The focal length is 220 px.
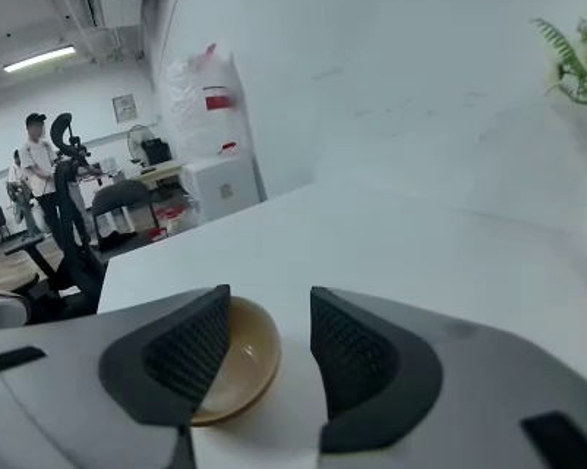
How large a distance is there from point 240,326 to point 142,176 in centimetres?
209.7

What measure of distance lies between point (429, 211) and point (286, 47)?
1.992 ft

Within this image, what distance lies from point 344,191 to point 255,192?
57.1 centimetres

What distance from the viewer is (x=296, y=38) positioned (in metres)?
0.478

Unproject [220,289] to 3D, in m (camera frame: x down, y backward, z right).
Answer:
(0.028, -0.109, -0.036)

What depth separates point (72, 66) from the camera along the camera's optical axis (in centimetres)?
232.3

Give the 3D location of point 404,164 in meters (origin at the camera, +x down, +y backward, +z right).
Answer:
(-0.140, -0.441, 0.243)

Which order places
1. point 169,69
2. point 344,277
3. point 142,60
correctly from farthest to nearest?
point 142,60
point 169,69
point 344,277

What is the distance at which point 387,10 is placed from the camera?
0.281 metres

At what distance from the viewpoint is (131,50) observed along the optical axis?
2.918 m

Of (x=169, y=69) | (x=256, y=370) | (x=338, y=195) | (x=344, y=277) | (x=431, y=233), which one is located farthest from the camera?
(x=169, y=69)

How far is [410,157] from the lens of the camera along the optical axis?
42.3cm

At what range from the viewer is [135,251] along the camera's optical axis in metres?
0.434

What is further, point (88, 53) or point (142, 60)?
point (142, 60)

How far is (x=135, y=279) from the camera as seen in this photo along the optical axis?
343mm

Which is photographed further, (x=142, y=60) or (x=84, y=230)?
(x=142, y=60)

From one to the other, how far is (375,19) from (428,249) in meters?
0.447

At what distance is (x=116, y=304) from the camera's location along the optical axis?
11.27 inches

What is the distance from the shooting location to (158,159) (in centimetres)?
353.7

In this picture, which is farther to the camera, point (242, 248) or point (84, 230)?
point (84, 230)

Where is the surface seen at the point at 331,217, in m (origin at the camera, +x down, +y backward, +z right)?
(-0.034, -0.464, 0.080)

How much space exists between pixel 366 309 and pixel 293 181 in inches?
29.74

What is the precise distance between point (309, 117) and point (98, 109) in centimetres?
515.7
